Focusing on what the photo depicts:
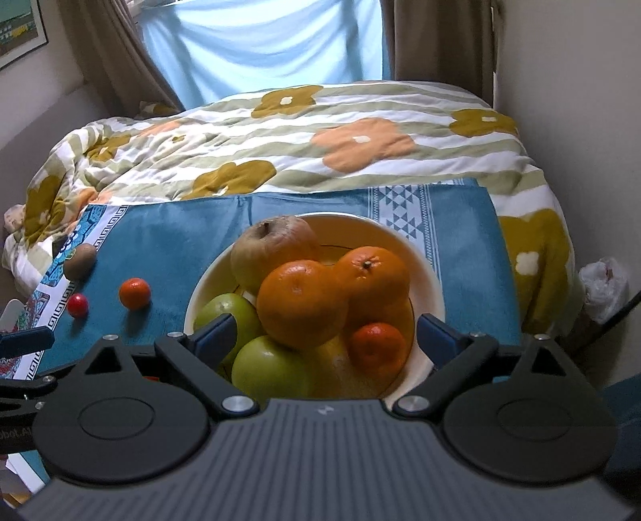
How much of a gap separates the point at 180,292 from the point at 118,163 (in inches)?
41.91

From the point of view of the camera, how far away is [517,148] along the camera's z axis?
635mm

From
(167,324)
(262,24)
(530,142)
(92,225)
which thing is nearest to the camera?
(167,324)

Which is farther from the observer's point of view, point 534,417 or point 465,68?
point 465,68

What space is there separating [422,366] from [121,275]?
0.357 metres

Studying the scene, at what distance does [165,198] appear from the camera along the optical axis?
0.807 meters

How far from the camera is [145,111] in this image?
1.433 metres

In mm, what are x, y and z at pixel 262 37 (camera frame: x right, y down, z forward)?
(-318, -1080, 1237)

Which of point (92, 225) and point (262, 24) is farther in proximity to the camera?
point (262, 24)

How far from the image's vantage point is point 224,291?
26.1cm

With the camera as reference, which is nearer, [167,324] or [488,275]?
[488,275]

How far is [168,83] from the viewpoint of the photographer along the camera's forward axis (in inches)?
54.71

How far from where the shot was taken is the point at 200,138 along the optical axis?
39.43 inches

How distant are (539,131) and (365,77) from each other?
0.933 metres

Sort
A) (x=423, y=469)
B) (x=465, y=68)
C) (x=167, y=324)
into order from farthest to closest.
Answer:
(x=465, y=68)
(x=167, y=324)
(x=423, y=469)

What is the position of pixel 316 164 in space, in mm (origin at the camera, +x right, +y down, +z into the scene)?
(-20, -216, 754)

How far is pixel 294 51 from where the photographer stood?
1291 mm

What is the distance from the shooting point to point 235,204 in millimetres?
374

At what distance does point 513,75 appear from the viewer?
2.840 feet

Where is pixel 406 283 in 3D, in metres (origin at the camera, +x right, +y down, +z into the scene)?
(0.060, 0.026, 0.209)

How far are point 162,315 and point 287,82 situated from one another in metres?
1.494

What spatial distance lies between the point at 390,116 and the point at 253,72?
935 millimetres

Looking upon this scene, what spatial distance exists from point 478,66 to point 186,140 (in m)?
1.303
